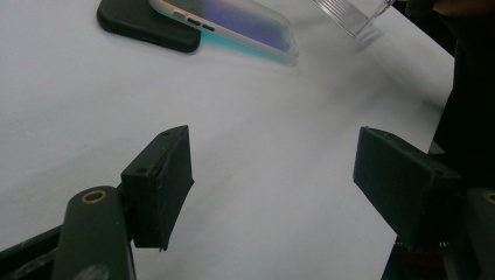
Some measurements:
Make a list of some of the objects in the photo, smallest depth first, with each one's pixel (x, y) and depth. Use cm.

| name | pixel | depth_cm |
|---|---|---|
| black phone case | [136, 19] | 19.5 |
| translucent phone case | [250, 23] | 25.7 |

